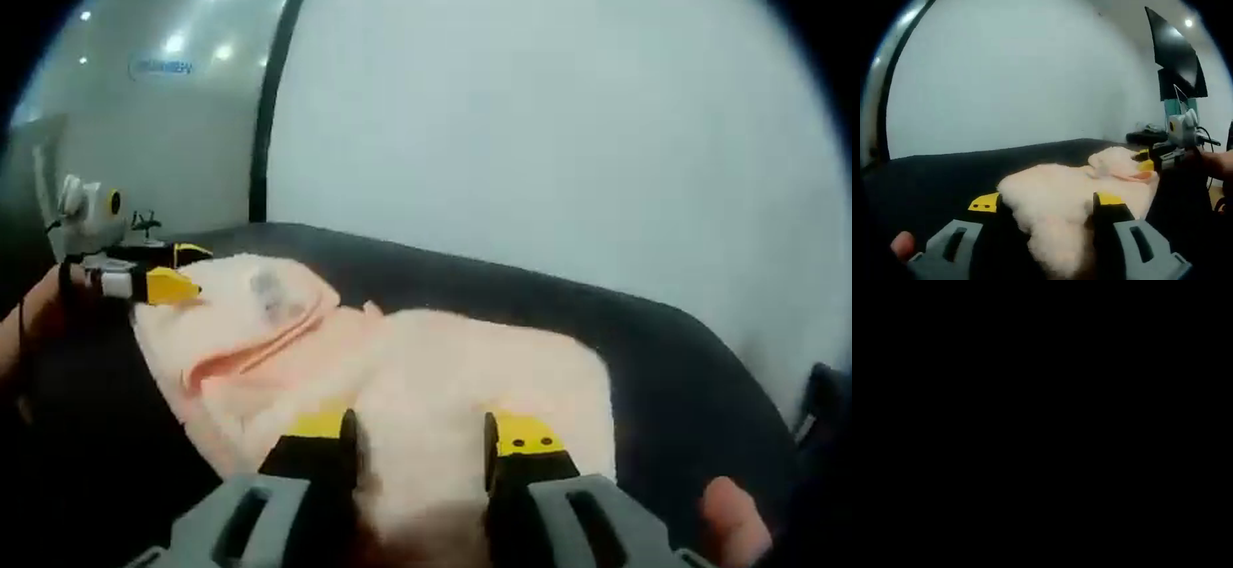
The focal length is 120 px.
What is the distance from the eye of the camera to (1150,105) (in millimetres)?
1465

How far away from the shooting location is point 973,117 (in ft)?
1.428

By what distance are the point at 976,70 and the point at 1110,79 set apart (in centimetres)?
101.0

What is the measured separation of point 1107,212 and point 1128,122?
1.378 m

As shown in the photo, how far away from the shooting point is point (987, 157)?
36.6 cm

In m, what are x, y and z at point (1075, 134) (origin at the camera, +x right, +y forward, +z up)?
(0.161, 0.767, 0.037)

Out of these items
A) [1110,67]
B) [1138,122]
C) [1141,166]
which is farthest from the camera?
[1138,122]

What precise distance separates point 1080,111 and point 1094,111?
14.0 centimetres

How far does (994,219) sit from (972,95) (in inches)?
20.04

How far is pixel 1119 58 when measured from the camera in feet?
3.095

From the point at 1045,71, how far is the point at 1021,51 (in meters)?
0.173

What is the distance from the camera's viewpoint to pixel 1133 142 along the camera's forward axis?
44.16 inches

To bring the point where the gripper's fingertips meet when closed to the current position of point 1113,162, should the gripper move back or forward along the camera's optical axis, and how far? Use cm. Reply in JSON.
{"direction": "forward", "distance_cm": 11.8}

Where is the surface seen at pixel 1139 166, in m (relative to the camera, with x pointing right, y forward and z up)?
(0.190, 0.207, -0.055)

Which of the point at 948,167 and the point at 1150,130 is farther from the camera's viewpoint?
the point at 1150,130

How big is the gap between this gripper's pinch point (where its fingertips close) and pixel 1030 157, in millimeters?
253

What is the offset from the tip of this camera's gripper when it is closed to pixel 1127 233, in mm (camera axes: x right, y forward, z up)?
(47, -79, -3)

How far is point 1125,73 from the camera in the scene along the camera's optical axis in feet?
3.340

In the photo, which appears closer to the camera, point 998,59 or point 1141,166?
point 1141,166

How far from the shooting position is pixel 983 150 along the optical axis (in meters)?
0.474

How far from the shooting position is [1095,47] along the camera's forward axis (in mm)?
761

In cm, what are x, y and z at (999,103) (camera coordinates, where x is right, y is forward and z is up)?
(-21.8, 49.0, 16.3)

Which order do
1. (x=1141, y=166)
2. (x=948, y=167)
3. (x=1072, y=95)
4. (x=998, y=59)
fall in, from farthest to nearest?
(x=1072, y=95)
(x=998, y=59)
(x=948, y=167)
(x=1141, y=166)

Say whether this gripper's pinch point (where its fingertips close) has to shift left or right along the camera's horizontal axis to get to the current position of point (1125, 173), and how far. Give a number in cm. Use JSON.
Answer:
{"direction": "right", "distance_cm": 14.7}

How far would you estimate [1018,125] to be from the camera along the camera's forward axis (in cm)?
55.6

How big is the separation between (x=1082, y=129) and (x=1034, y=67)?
48.7 centimetres
